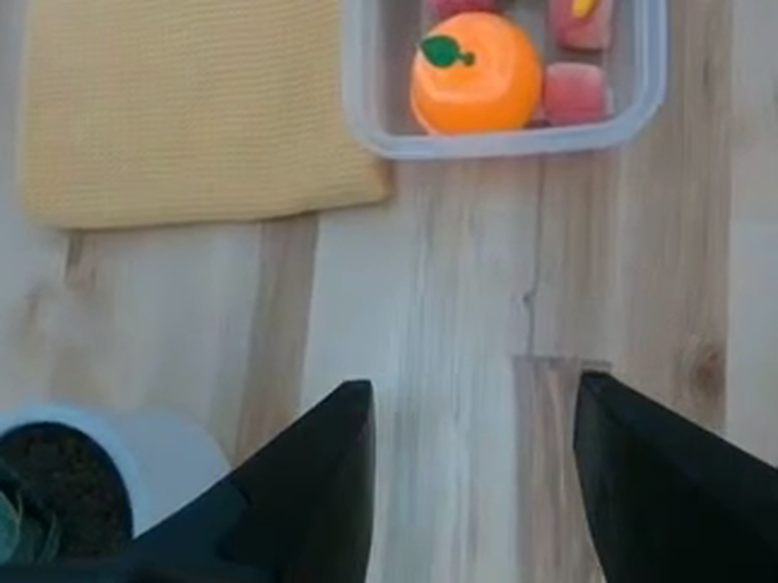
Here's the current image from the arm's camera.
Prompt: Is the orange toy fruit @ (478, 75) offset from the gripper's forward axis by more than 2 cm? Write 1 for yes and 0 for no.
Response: 1

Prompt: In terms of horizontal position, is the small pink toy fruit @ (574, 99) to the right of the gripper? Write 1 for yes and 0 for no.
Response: 1

